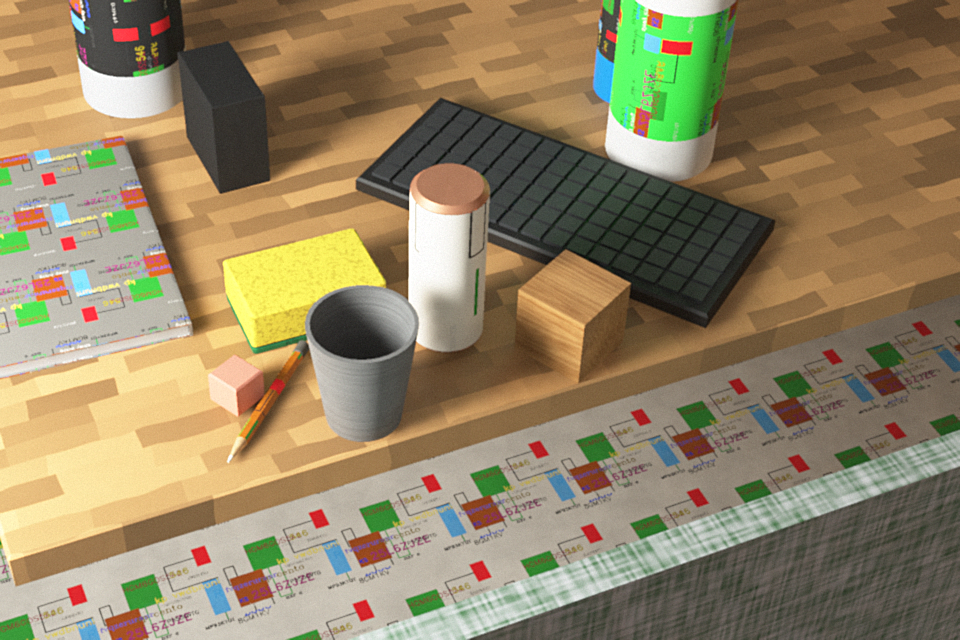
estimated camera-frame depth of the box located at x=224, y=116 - 1.23 meters
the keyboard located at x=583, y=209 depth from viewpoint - 1.26 meters
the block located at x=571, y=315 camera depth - 1.11 meters
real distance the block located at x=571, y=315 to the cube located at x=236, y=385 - 0.23 meters
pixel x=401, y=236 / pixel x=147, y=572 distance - 1.09 meters
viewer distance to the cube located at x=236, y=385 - 1.09 meters
